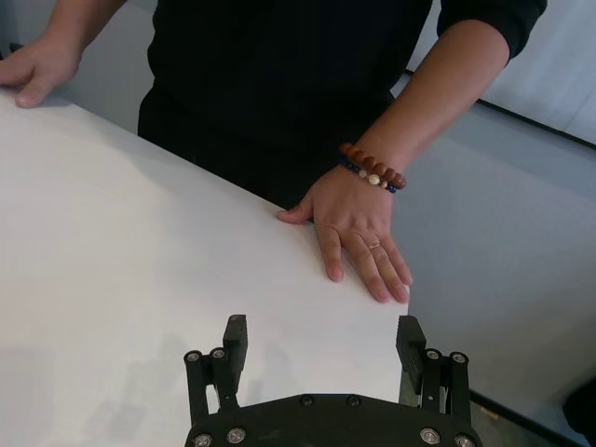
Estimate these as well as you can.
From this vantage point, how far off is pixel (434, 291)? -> 1345 mm
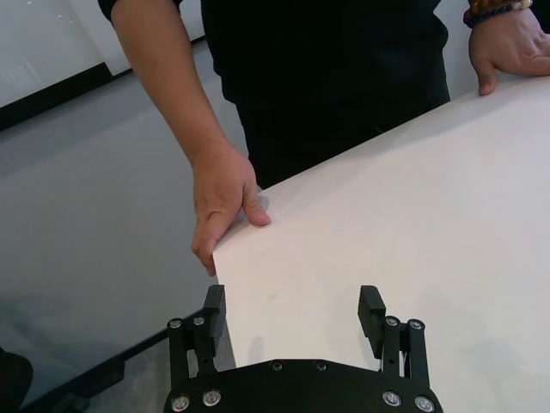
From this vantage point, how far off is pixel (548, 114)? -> 357 mm
